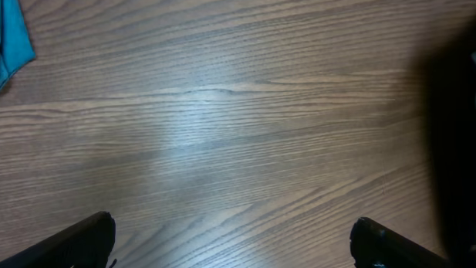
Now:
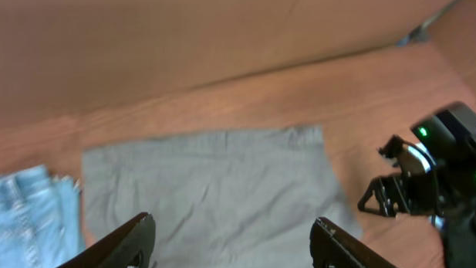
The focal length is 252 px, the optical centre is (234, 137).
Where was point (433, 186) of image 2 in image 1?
out of view
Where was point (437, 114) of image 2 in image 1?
moved
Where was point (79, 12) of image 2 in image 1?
out of view
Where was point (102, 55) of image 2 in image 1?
out of view
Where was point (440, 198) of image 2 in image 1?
moved
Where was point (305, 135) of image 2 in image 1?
out of view
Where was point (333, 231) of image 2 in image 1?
on the gripper
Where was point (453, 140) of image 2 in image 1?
moved
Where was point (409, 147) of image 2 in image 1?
out of view
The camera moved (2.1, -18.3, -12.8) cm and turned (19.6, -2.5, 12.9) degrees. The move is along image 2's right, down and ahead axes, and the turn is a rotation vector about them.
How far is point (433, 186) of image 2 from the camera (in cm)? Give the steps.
Same point in image 1: out of view, so can't triangulate
Estimated depth ~ 36.3 cm
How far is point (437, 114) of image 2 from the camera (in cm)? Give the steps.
Same point in image 1: it moved, so can't triangulate
Estimated depth ~ 35.1 cm
